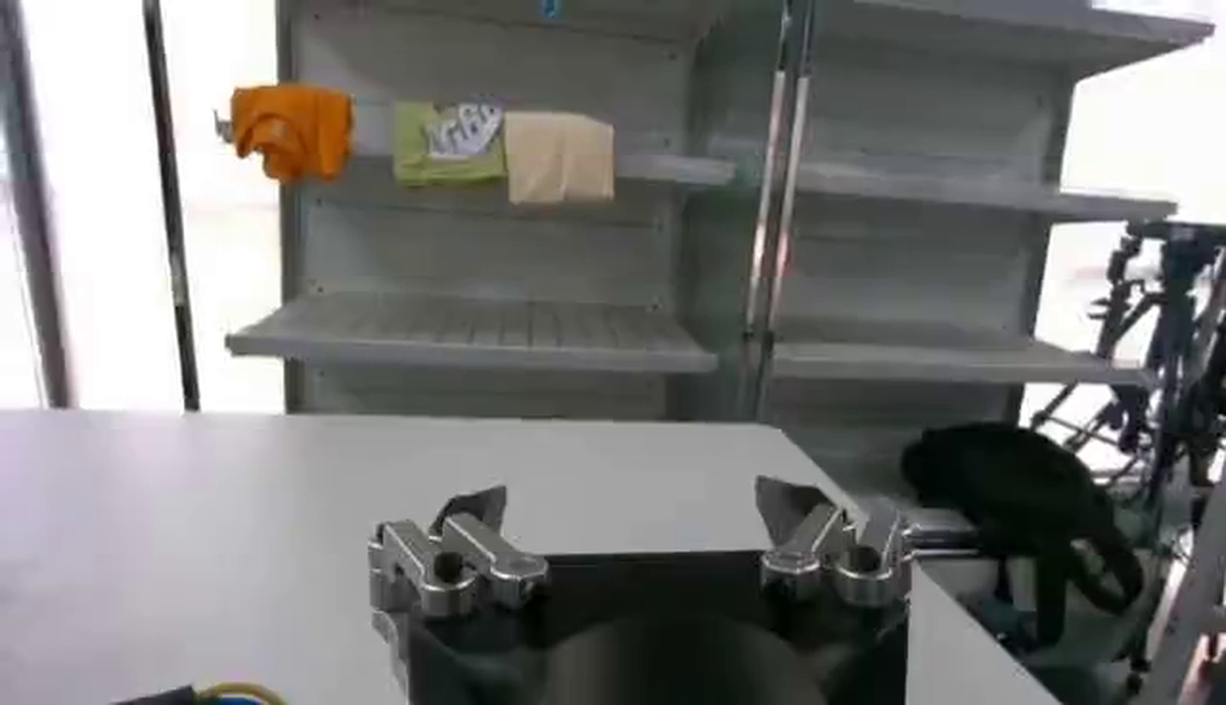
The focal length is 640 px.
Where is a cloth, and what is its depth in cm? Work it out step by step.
Position in the image: (292, 117)
Opposite edges: (234, 133), (349, 133)
Size in pixels = 349 - 234 = 115 px
Physical size ~ 18.3 cm
Distance from the camera = focal length * physical size / size in pixels = 640 * 18.3 / 115 = 101.8 cm
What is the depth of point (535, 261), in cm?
153.2
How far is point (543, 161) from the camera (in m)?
1.110
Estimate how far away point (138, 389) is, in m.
1.719
